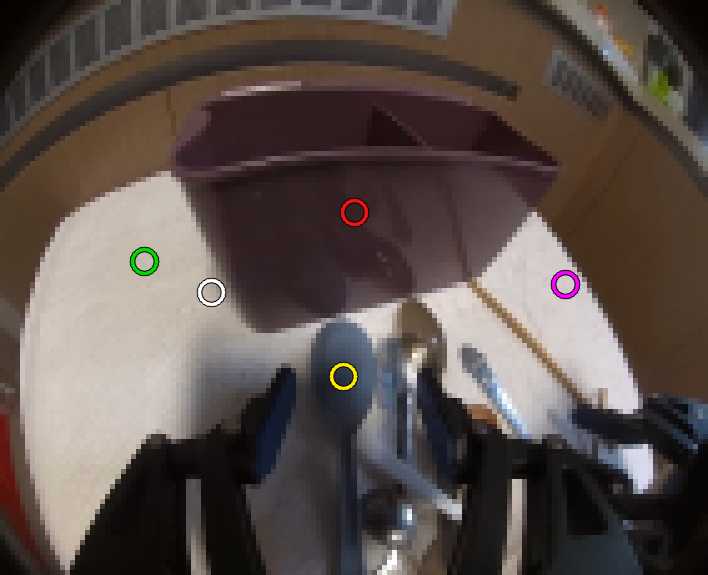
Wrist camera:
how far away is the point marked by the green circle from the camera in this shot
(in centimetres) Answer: Around 15.7 cm
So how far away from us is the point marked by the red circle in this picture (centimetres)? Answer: Around 9.2 cm
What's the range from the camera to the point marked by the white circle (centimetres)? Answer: Around 15.4 cm
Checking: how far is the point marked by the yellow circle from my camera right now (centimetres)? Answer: Around 11.7 cm
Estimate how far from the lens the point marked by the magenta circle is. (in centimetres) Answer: Around 20.6 cm
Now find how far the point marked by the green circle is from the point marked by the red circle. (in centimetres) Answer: Around 17.0 cm
